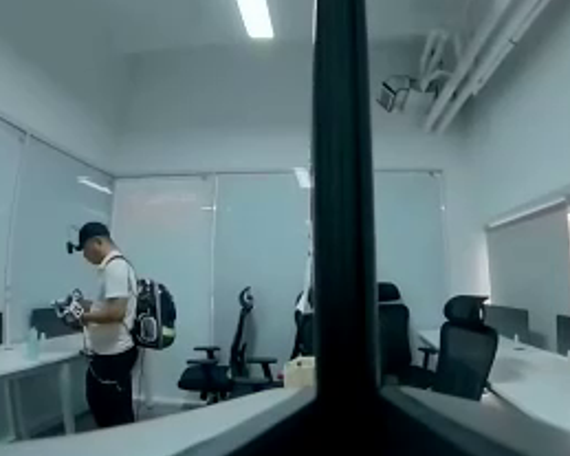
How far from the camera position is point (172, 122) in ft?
11.783

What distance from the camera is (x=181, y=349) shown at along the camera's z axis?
324.4 centimetres

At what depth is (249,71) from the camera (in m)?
3.521

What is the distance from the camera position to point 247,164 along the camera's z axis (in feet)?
11.144

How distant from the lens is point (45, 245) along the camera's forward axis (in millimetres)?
2666

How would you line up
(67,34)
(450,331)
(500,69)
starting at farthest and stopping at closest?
(67,34) > (500,69) > (450,331)

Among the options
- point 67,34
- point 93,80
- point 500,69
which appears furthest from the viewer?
point 93,80

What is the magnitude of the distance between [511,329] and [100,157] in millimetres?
4147

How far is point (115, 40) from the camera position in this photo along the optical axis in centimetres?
332.7

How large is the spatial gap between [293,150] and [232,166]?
2.135 feet

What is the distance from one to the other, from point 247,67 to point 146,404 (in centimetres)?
373.6

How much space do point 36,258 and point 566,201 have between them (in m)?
4.072

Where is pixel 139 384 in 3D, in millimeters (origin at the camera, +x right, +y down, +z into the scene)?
(-1549, 1601, 3232)

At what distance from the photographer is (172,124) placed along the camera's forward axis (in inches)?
141.25

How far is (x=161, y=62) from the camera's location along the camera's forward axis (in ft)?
12.203

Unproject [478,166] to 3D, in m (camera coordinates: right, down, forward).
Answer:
(1.916, -0.632, 2.933)

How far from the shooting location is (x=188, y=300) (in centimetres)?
332.2

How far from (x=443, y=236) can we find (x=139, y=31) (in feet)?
12.644

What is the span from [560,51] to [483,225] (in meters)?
1.860

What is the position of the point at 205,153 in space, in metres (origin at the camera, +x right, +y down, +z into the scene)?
(-0.843, -0.782, 3.485)

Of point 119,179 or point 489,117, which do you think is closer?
point 489,117

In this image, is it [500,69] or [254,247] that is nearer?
[500,69]

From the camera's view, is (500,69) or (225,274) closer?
(500,69)
